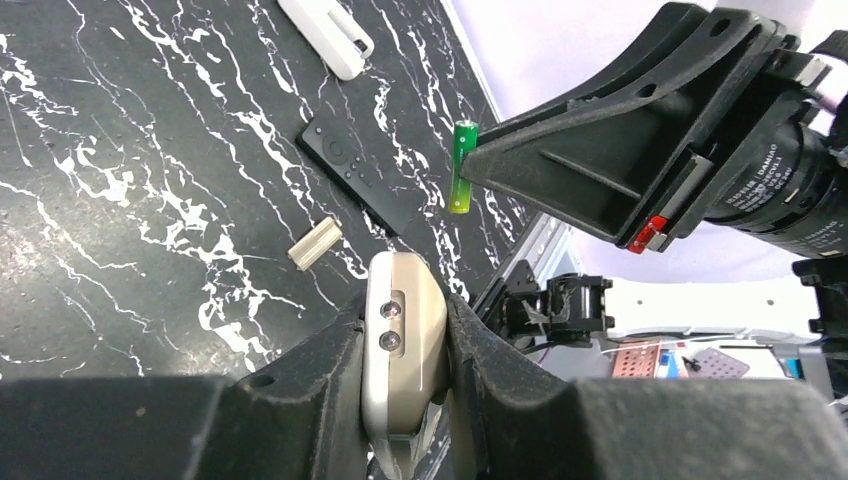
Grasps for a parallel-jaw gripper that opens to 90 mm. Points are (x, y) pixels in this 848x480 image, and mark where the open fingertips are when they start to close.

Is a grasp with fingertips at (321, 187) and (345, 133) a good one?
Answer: Yes

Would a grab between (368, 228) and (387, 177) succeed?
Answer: Yes

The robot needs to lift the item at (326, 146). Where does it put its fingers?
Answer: [[346, 202], [370, 157]]

